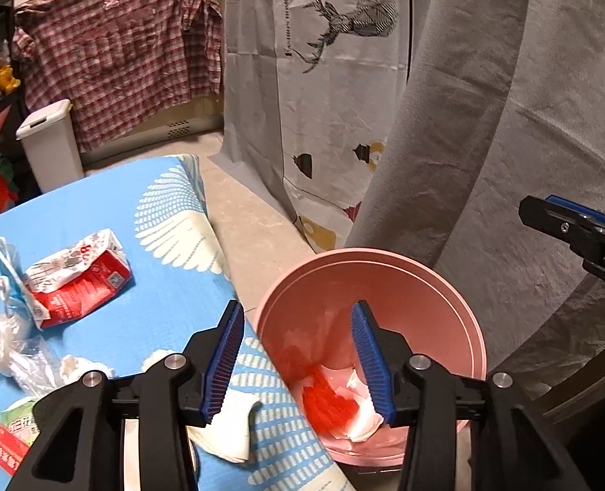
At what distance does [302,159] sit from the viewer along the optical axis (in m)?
0.609

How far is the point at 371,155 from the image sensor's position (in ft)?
1.549

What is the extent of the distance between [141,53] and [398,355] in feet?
3.904

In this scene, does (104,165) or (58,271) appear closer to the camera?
(58,271)

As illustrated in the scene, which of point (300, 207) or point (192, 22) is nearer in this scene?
point (300, 207)

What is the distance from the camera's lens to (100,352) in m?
0.192

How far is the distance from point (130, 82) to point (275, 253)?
86.0cm

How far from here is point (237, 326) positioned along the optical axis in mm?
106

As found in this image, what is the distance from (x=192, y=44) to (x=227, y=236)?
0.799 m

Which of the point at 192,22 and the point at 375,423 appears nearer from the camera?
the point at 375,423

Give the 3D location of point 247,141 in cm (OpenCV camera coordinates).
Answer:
(-18.4, -34.5, 91.2)

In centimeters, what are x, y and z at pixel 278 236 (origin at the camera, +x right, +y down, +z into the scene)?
(-6.3, -2.5, 77.7)

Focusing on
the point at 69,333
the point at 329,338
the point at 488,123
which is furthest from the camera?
the point at 329,338

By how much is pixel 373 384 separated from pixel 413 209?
333 millimetres

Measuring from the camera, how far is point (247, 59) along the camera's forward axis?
0.708m

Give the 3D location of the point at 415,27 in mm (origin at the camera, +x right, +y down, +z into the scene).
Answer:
(156, -296, 290)

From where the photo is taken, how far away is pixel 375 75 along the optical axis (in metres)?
0.379

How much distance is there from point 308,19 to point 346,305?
1.555 ft

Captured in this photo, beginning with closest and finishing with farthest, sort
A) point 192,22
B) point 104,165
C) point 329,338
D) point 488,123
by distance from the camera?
point 488,123 → point 329,338 → point 192,22 → point 104,165

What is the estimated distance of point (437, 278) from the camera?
1.078 ft

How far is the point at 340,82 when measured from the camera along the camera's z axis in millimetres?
426

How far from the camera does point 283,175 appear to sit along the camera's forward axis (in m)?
0.711

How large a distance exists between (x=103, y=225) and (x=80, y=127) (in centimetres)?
87.8
